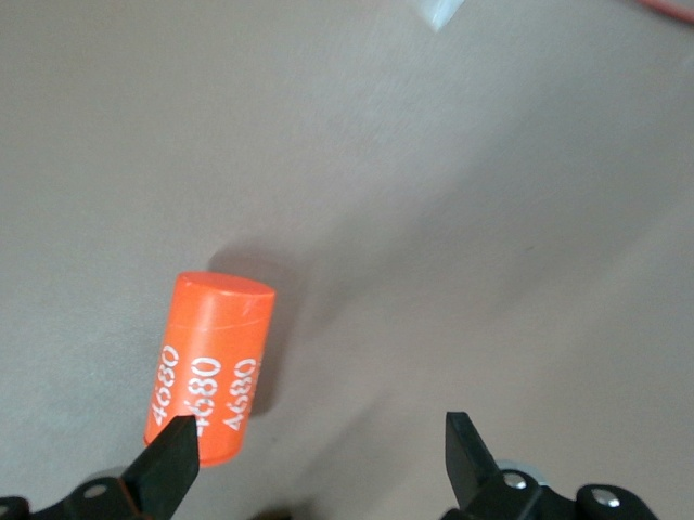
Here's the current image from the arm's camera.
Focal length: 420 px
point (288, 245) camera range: 0.22 m
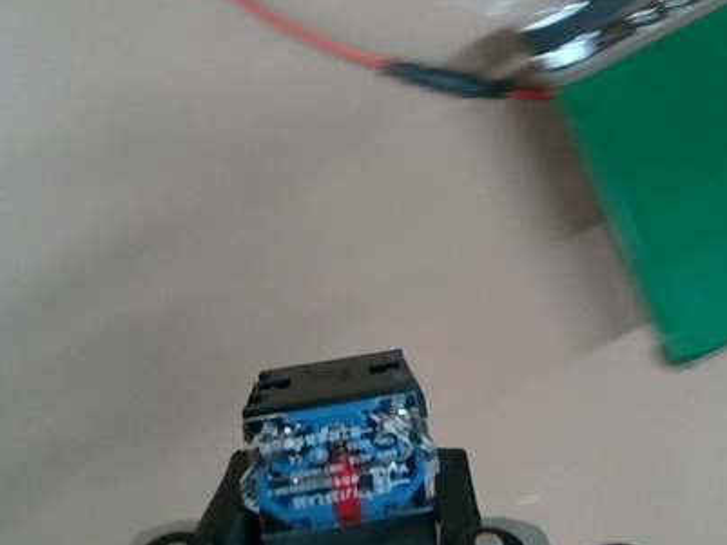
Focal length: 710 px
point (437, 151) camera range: 0.35 m
